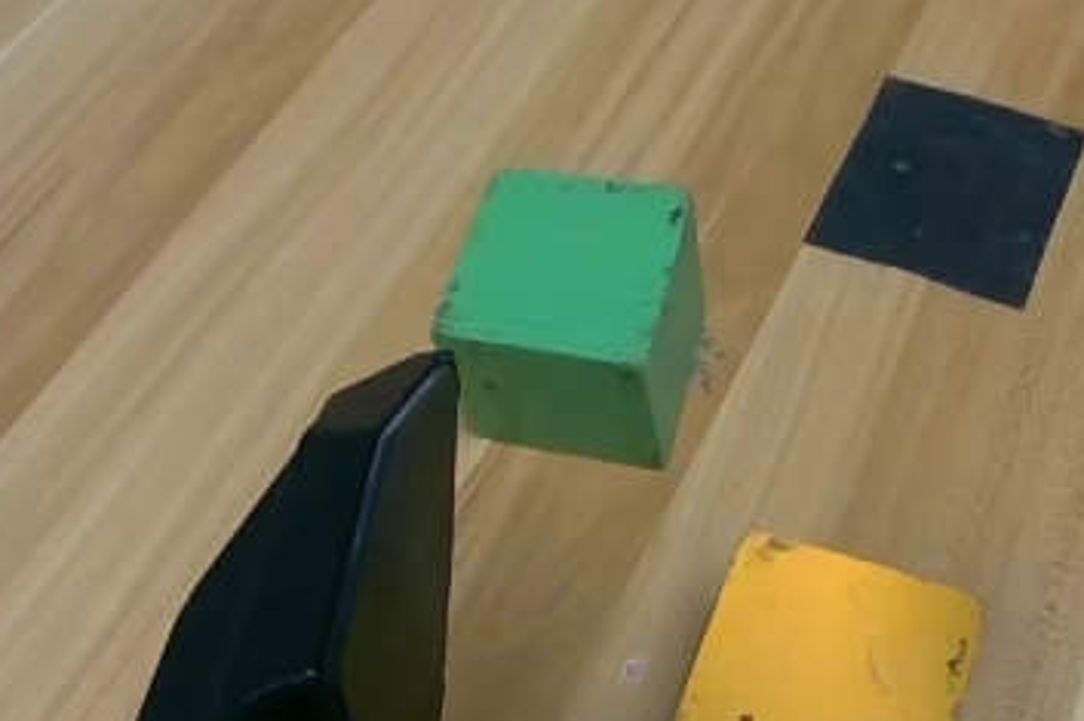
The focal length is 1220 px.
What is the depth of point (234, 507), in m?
0.24
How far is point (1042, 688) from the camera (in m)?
0.21
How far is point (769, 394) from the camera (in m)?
0.25
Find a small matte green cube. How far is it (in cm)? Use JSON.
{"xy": [572, 314], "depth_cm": 21.6}
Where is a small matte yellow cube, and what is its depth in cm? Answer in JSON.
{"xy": [830, 670], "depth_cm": 17.8}
